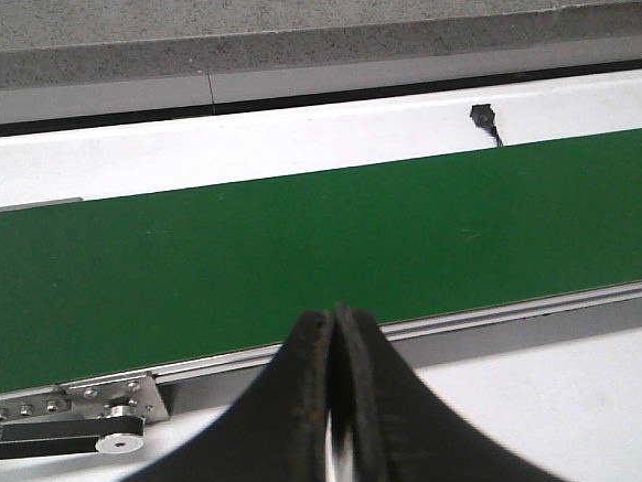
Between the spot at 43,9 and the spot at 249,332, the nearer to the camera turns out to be the spot at 249,332.
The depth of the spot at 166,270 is 0.38 meters.
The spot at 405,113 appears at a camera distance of 0.60 meters.
